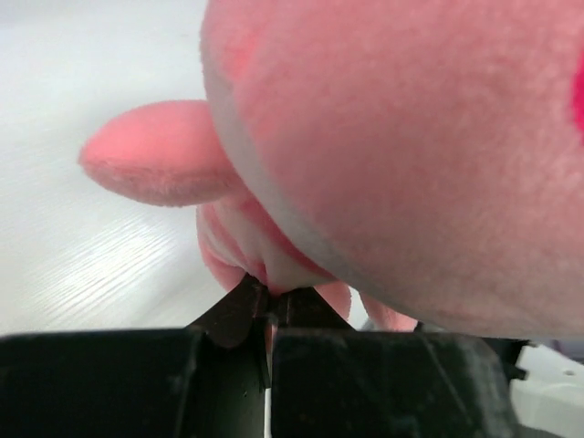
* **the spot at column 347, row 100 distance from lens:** 2.2 in
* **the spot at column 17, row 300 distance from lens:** 10.0 in
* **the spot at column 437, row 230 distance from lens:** 2.5 in
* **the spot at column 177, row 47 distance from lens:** 16.5 in
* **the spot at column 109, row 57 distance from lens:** 14.2 in
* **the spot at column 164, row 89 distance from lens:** 15.3 in
